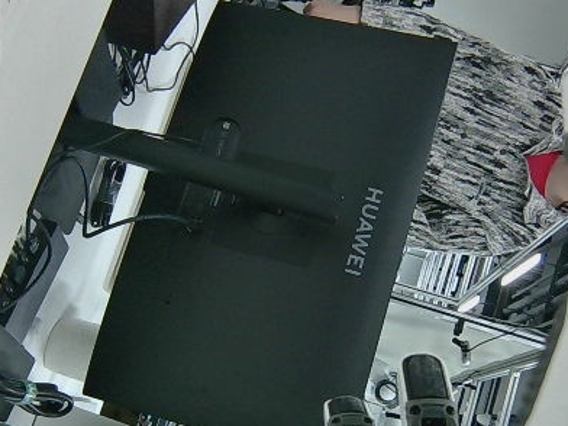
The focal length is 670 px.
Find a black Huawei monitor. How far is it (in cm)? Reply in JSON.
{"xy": [244, 319], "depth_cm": 75.6}
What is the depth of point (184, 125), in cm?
82.5
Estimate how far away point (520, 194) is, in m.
1.639
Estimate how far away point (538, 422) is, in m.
0.101
